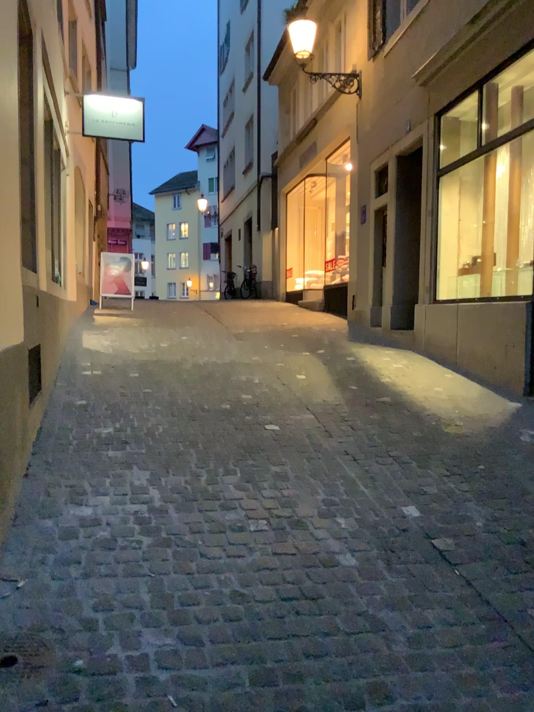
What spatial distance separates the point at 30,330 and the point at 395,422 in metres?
2.62

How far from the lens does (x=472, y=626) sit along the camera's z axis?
2121mm

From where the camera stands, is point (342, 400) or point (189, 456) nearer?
point (189, 456)

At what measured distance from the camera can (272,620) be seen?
2.05 m

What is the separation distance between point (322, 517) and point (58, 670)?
1.43 m

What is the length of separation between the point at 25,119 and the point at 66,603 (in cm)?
227

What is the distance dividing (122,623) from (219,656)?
364mm

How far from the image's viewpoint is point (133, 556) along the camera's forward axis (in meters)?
2.41

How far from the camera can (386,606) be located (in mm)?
2188

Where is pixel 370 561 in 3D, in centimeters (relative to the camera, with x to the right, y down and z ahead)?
(44, 91, 249)

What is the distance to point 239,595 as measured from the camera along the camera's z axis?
2.19 meters

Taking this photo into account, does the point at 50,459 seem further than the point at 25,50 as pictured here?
Yes

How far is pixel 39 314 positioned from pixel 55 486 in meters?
1.13

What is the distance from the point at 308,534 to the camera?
2695 millimetres

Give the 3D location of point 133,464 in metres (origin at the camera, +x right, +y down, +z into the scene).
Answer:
(-0.76, 0.67, 3.38)

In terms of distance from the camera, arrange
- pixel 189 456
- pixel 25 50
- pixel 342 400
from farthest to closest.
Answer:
pixel 342 400
pixel 189 456
pixel 25 50

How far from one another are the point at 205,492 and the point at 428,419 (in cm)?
211

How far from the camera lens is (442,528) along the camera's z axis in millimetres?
2824

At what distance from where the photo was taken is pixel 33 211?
131 inches

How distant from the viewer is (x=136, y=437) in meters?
3.84

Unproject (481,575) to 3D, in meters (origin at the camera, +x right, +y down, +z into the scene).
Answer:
(0.90, 0.95, 2.45)

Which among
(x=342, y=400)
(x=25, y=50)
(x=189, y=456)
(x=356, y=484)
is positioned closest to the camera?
(x=25, y=50)
